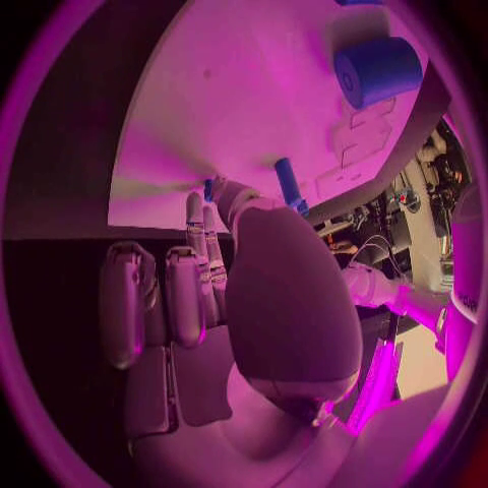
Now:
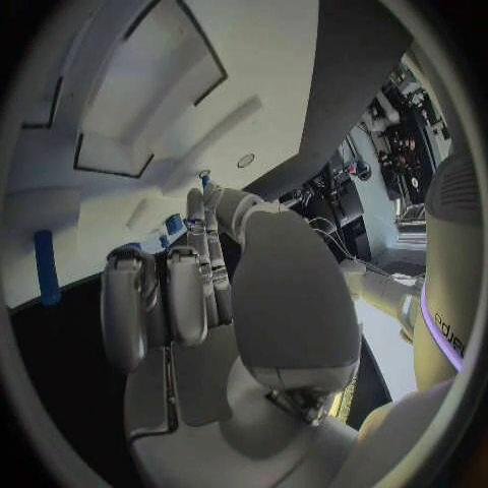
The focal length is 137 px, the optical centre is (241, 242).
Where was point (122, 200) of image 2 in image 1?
[303, 174]
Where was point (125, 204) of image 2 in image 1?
[300, 177]
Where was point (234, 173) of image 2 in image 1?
[344, 182]
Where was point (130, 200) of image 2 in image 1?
[304, 176]
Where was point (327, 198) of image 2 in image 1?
[382, 222]
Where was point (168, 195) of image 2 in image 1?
[315, 183]
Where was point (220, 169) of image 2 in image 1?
[343, 178]
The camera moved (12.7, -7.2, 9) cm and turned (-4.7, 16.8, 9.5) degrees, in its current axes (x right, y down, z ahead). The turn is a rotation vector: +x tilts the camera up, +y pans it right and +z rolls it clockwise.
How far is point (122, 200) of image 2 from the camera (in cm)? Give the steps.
Same point in image 1: (303, 174)
Lens distortion: too large to triangulate
Depth ≈ 9.3 cm
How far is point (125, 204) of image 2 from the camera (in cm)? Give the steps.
Same point in image 1: (300, 177)
Lens distortion: too large to triangulate
Depth ≈ 10.1 cm
